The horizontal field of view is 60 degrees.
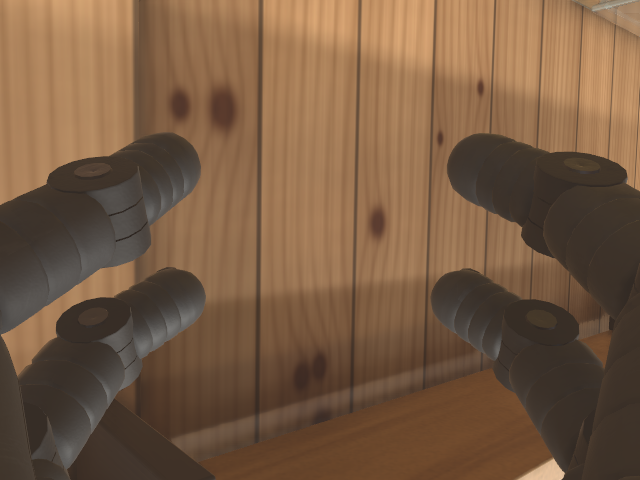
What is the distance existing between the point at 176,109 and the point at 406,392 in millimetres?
346

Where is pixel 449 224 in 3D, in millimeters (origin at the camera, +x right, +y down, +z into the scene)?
(134, -16, 574)

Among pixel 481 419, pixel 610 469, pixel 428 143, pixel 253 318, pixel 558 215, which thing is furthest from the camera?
pixel 428 143

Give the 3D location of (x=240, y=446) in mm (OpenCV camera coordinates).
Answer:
(-61, 158, 424)

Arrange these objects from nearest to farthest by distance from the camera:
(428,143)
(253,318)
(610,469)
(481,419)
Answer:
(610,469)
(253,318)
(481,419)
(428,143)

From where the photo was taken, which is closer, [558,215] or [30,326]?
[558,215]

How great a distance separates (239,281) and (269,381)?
86 mm

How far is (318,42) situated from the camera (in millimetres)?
448

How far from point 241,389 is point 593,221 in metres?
0.365

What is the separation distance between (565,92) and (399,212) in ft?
1.141

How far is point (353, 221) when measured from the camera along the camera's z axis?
0.486m

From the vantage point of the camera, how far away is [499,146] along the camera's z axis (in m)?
0.115

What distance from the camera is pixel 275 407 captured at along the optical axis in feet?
1.454

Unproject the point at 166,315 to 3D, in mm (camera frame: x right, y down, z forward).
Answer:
(-37, 18, 133)

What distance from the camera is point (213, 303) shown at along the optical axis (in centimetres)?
40.1

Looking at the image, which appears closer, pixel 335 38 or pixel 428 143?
pixel 335 38

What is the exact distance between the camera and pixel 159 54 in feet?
1.190

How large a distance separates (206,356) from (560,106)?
1.828 ft

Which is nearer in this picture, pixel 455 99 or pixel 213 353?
pixel 213 353

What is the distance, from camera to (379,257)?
0.510 meters

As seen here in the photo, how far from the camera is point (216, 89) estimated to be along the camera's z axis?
39.1 centimetres

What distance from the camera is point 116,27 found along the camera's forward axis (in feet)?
1.067

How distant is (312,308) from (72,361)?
353 millimetres
